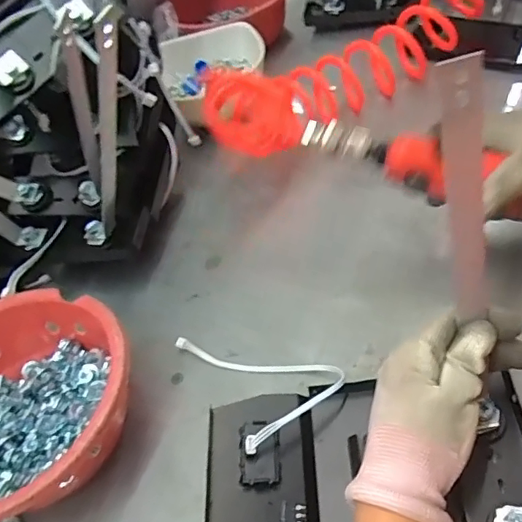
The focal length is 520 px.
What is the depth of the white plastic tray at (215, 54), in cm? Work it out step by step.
Endpoints: (163, 73), (265, 47)
Physical span ≈ 13.0 cm
Apparent span = √((265 − 163)² + (73 − 47)²) = 105 px
Depth = focal length × physical span ÷ apparent span = 520 × 13.0 ÷ 105 = 64.4 cm
